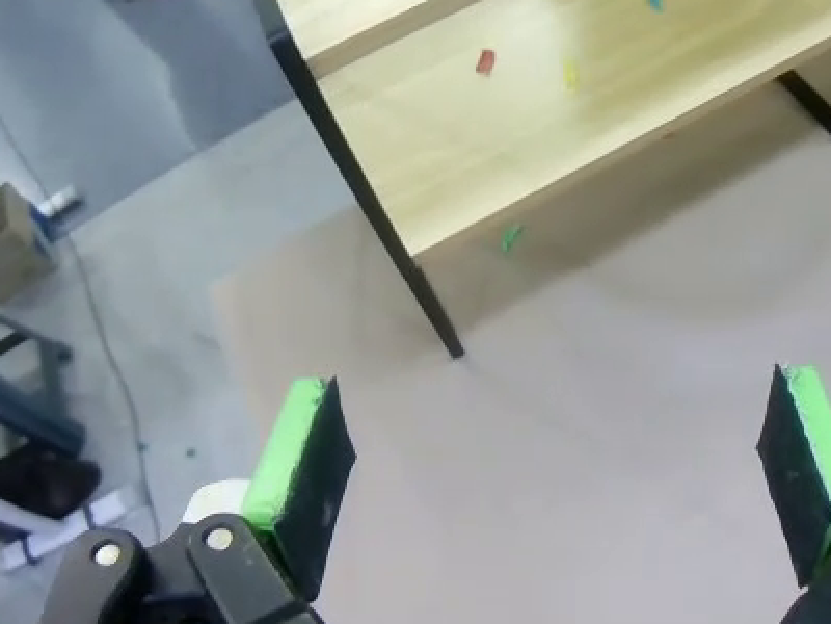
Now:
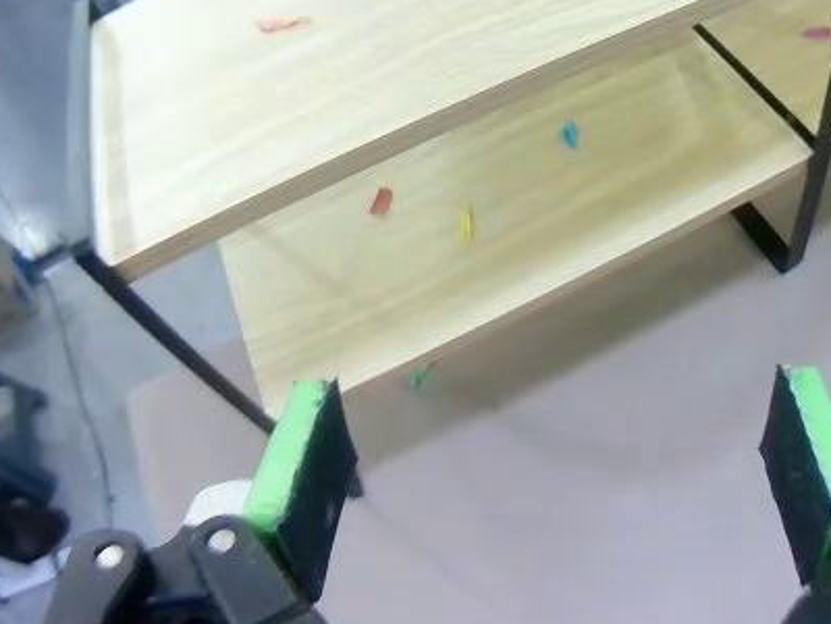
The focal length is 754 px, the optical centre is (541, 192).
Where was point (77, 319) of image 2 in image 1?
[100, 270]
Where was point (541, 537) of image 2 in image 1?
[640, 381]
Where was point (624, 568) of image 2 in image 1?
[721, 404]
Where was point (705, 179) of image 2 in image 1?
[780, 34]
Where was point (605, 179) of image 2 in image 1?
[692, 35]
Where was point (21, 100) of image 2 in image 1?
[27, 63]
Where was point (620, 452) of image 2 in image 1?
[707, 298]
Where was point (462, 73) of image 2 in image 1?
out of view
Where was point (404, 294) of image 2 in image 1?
[519, 137]
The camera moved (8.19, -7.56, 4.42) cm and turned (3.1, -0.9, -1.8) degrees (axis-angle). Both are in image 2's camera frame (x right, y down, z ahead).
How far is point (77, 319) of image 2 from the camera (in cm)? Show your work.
In image 1: (100, 270)
Lens distortion: too large to triangulate
Depth ≈ 175.0 cm
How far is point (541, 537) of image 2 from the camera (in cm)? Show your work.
In image 1: (640, 381)
Lens distortion: too large to triangulate
Depth ≈ 52.0 cm
